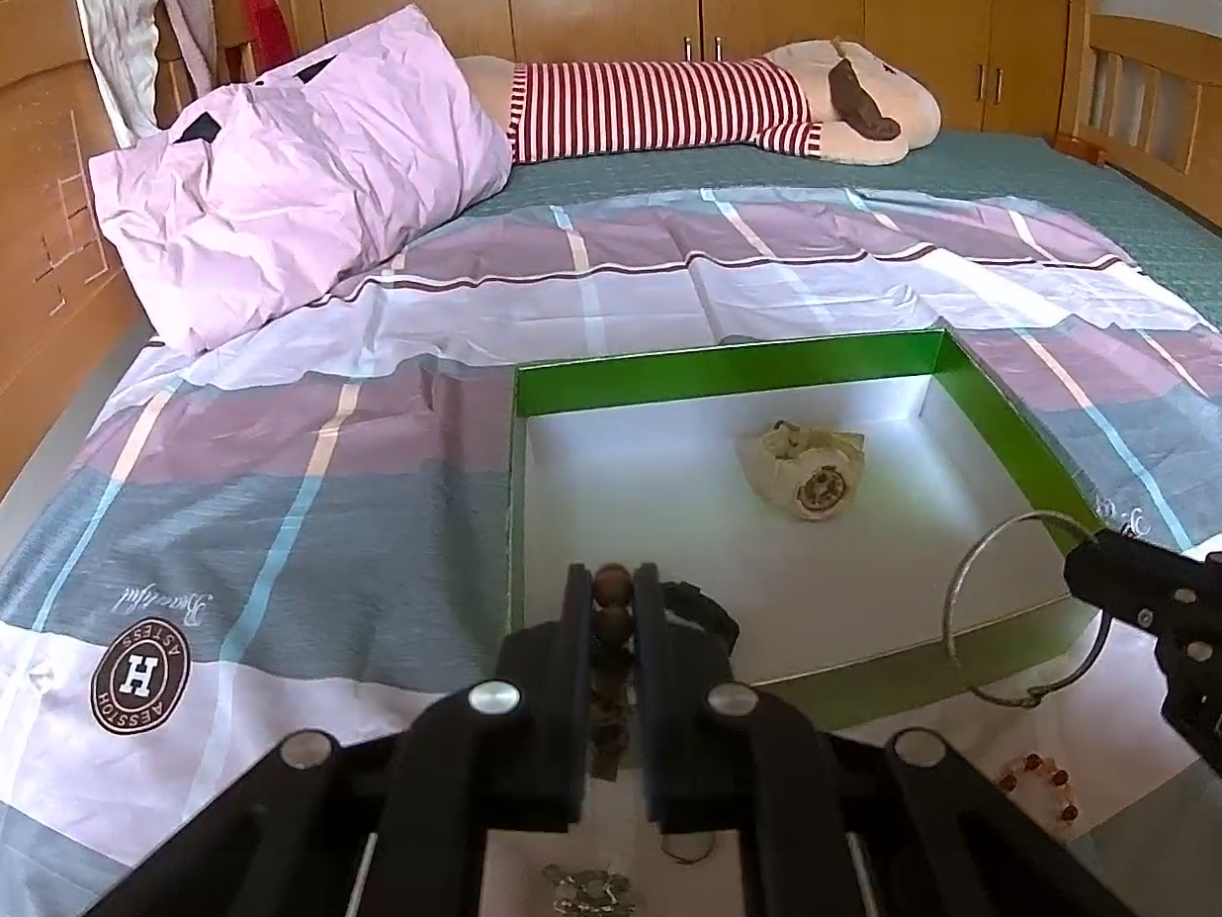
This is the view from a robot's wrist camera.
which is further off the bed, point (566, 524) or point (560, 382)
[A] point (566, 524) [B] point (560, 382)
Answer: B
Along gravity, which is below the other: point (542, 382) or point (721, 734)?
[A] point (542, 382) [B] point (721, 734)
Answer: A
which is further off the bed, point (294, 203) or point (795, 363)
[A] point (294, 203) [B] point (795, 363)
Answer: A
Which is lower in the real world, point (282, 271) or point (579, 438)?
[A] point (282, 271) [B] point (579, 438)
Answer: B
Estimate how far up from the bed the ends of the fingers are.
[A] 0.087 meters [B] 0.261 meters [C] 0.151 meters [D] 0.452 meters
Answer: C
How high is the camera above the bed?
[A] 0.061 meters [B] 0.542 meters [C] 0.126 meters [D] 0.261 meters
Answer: D
